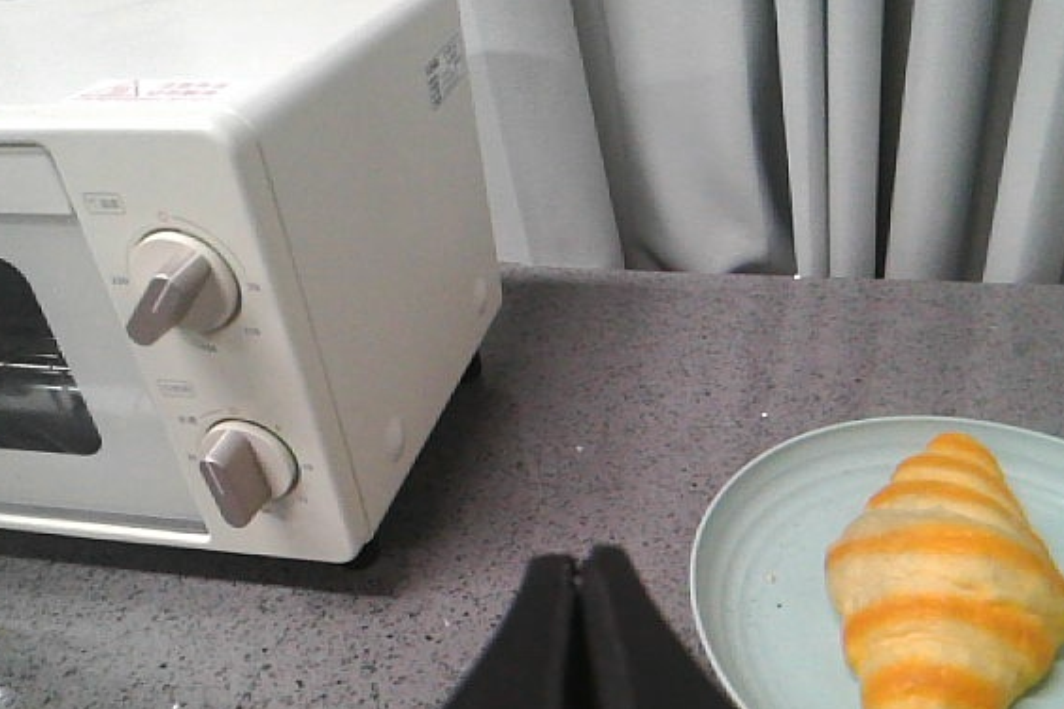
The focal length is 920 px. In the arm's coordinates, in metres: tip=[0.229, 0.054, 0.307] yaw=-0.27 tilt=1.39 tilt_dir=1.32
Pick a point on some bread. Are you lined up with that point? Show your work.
Bread: at (947, 596)
Spot straight below the gripper: below the image
Error right in the image: about 0.103 m
Error up in the image: about 0.135 m
Image right, in the arm's axes = (cos(yaw), sin(yaw)) = (cos(-0.27), sin(-0.27)) = (0.964, -0.267)
Image up, in the arm's axes = (-sin(yaw), cos(yaw)) = (0.267, 0.964)
Move = error right * image right + error up * image up = 0.103 * (0.964, -0.267) + 0.135 * (0.267, 0.964) = (0.135, 0.103) m
Goal = tip + move = (0.229, 0.054) + (0.135, 0.103) = (0.364, 0.157) m
Distance to move = sqrt(0.135^2 + 0.103^2) = 0.170 m
Lined up (within 0.02 m)? 0.170 >= 0.02, so no
